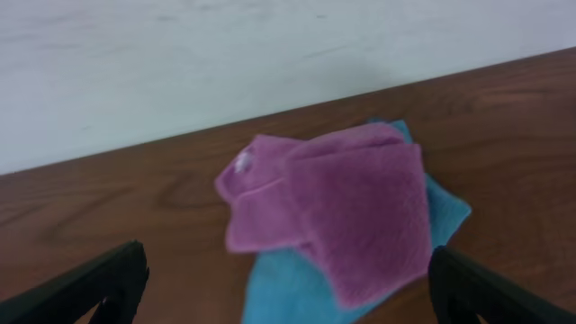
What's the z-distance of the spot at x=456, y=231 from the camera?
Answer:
The camera is 267 mm from the spot at x=456, y=231.
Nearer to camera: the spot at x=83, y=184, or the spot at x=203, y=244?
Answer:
The spot at x=203, y=244, it seems.
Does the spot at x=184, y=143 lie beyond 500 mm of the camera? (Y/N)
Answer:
N
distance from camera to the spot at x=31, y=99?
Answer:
Close to 338 mm.
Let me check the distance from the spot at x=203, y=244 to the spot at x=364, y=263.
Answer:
It comes to 161 mm.
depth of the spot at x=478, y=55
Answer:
It's 370 mm away.
